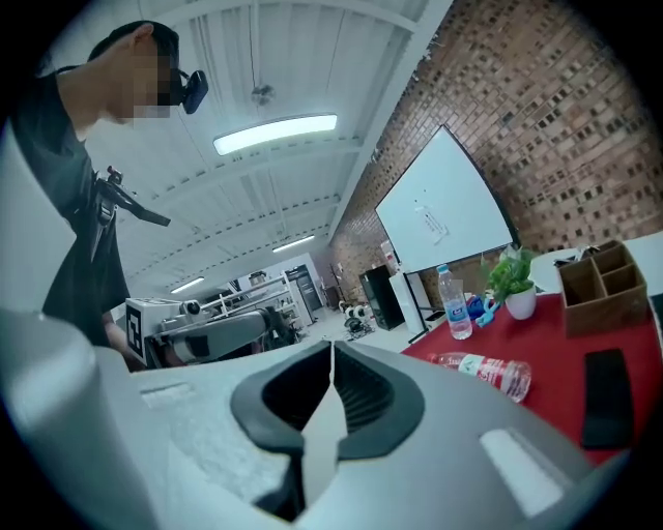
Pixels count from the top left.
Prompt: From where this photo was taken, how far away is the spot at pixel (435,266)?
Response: Roughly 132 cm from the viewpoint.

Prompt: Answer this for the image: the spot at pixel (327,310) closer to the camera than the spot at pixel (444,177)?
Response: No

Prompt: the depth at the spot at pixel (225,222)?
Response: Somewhere near 274 cm.

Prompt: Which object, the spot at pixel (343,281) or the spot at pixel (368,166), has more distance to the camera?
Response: I think the spot at pixel (343,281).

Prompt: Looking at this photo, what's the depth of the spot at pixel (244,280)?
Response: It's 555 cm away.

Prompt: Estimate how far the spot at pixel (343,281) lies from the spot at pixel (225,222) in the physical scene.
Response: It comes to 378 cm.

